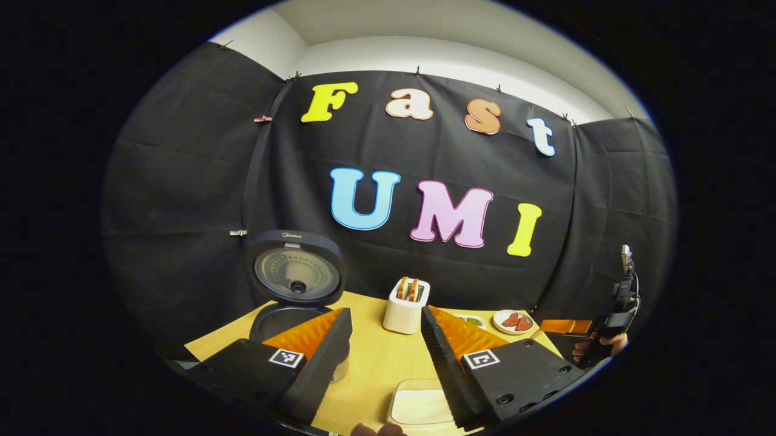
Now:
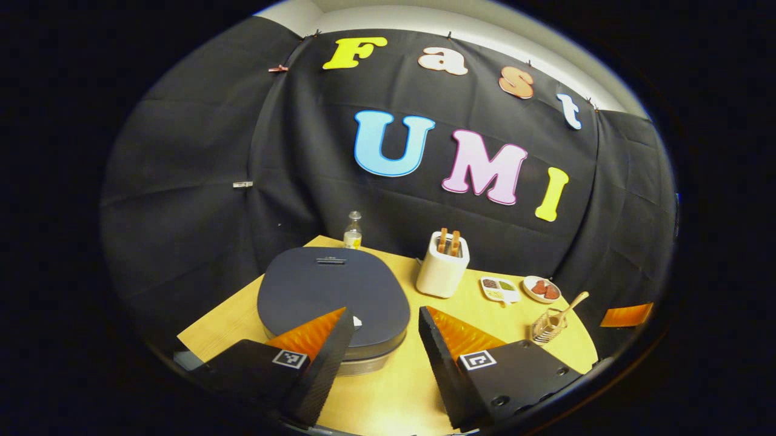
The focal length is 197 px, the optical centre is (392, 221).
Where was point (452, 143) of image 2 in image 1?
[418, 195]
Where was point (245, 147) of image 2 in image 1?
[239, 199]
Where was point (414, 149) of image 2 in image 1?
[383, 203]
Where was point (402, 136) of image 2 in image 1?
[372, 191]
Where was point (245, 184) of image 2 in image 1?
[240, 232]
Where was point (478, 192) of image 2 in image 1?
[445, 239]
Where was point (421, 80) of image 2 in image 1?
[387, 130]
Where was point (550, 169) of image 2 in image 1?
[520, 206]
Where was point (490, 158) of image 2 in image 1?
[454, 206]
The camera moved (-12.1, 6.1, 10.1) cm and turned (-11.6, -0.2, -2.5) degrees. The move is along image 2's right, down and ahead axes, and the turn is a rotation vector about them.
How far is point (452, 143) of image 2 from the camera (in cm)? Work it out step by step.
Same point in image 1: (418, 195)
Lens distortion: too large to triangulate
Estimated depth ≈ 72.4 cm
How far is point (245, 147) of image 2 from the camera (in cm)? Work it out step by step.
Same point in image 1: (239, 199)
Lens distortion: too large to triangulate
Estimated depth ≈ 65.7 cm
